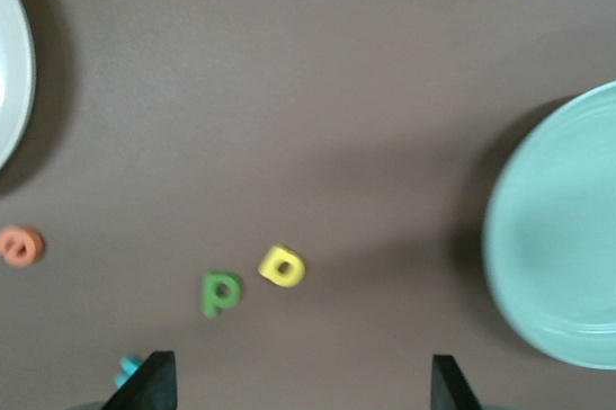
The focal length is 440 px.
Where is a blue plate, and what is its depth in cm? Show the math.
Location: (589, 225)
Endpoints: (588, 92), (588, 366)
Size in pixels = 366 − 92 = 274 px
Real size ≈ 18.7 cm
Depth = focal length × real size / size in pixels = 440 × 18.7 / 274 = 30.0 cm
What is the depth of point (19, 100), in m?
0.265
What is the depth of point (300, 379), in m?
0.324
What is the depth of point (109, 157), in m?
0.287
